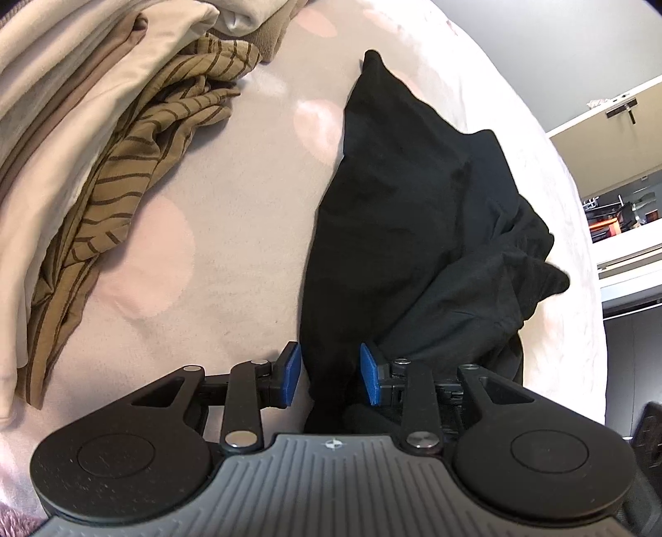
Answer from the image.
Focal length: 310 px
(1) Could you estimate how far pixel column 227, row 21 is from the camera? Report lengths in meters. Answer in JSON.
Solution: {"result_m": 0.166}
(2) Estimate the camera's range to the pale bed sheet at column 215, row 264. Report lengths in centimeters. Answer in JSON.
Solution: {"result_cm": 17.2}
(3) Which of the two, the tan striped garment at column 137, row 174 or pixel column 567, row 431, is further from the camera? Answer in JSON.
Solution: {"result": "tan striped garment at column 137, row 174"}
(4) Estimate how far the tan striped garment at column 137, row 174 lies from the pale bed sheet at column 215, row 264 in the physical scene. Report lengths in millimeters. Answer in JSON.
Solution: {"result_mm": 71}
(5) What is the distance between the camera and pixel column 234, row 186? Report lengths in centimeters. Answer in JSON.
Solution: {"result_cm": 18.8}
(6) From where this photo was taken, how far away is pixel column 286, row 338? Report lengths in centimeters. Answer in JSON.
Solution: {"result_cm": 18.5}
